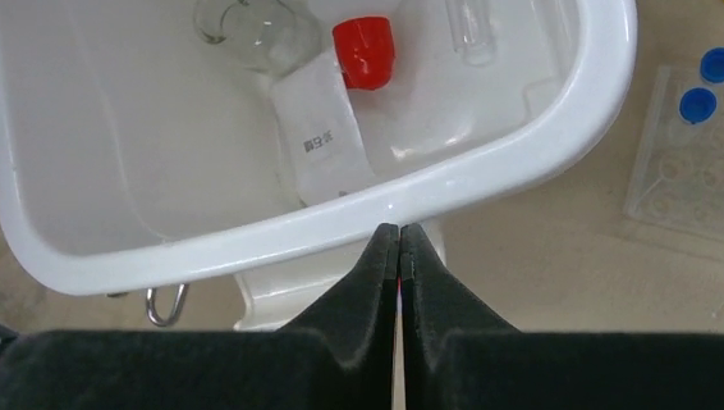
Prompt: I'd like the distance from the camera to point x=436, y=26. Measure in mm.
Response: 324 millimeters

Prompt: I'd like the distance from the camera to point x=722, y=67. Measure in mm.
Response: 204 millimeters

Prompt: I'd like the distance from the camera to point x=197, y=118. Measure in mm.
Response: 307 millimeters

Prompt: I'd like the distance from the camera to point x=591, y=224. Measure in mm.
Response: 297 millimeters

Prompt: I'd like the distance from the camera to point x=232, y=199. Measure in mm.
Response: 307 millimeters

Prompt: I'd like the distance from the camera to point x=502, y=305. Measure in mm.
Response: 316 millimeters

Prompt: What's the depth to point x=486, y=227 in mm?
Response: 320 millimeters

